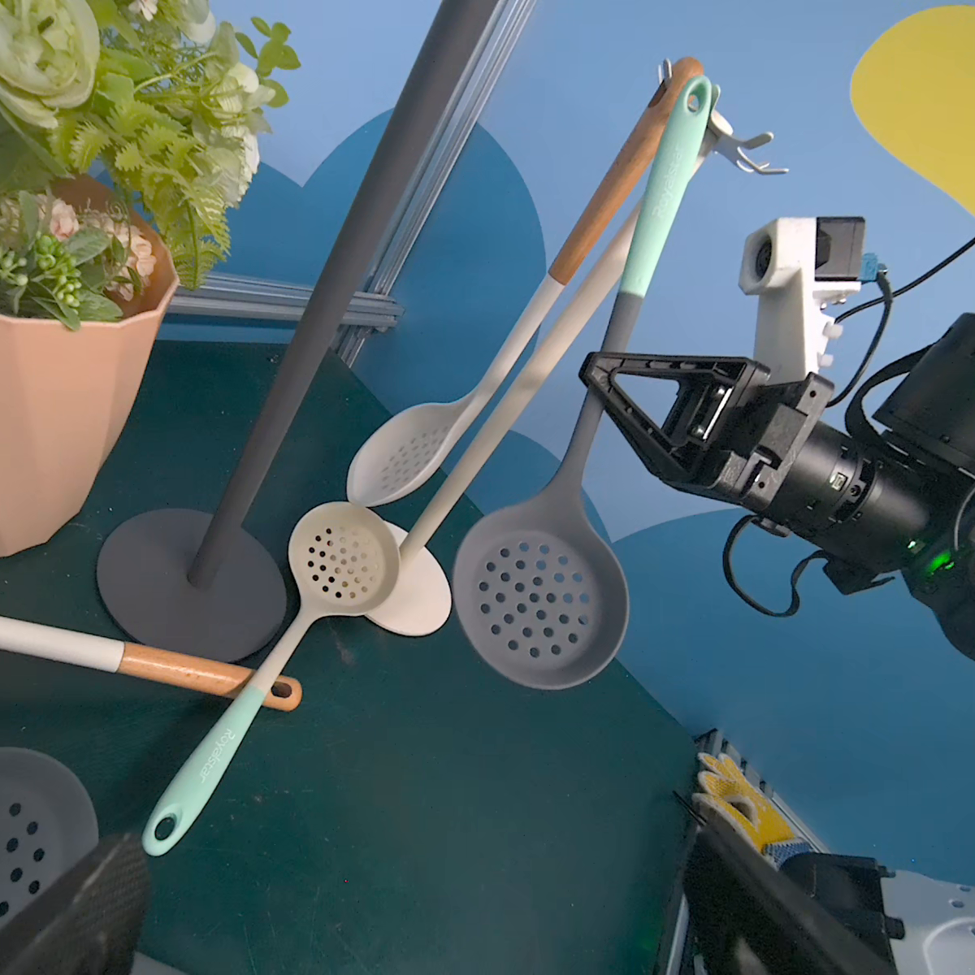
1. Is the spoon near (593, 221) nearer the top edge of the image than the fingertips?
yes
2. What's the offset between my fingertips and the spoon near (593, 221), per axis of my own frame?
10.7 centimetres right; 9.5 centimetres up; 31.0 centimetres forward
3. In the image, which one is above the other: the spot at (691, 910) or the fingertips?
the fingertips
